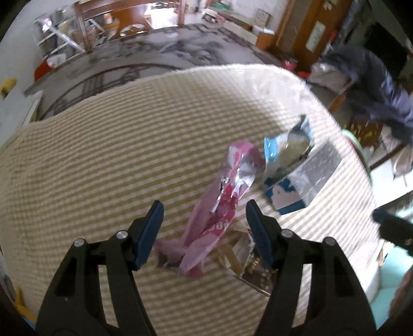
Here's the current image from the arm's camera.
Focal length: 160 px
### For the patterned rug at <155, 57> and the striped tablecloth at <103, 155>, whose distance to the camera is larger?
the patterned rug

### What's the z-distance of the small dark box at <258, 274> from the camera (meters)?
0.122 m

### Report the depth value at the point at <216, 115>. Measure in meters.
0.222 m

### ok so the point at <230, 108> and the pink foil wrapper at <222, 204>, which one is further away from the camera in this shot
the point at <230, 108>

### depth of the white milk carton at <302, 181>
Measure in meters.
0.132 m

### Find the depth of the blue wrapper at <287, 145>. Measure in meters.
0.150 m

